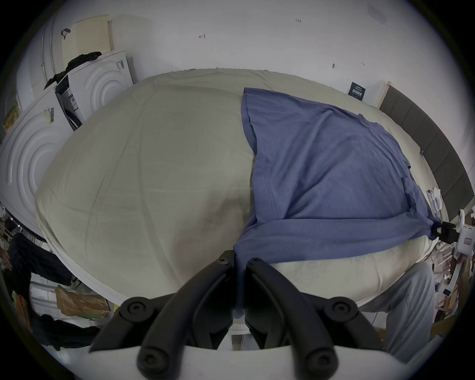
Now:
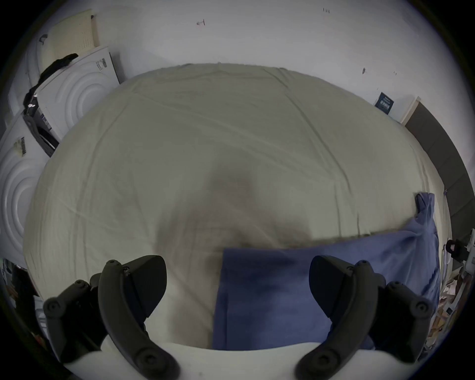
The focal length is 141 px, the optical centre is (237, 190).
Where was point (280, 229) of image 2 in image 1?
[256, 114]
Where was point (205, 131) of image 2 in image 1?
[219, 94]
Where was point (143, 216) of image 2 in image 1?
[193, 114]
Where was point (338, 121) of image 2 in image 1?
[297, 93]
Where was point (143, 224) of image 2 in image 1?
[193, 116]
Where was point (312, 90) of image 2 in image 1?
[284, 82]
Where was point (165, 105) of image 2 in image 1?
[191, 87]
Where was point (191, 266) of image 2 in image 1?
[218, 121]
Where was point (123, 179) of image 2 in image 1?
[177, 108]
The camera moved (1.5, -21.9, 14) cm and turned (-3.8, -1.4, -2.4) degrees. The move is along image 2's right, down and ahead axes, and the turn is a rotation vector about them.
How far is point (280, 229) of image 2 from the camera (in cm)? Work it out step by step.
Same point in image 1: (256, 114)
Lens distortion: too large to triangulate
Estimated depth ≈ 12.5 cm
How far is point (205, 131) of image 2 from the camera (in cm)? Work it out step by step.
Same point in image 1: (219, 94)
Lens distortion: too large to triangulate
Estimated depth ≈ 18.9 cm
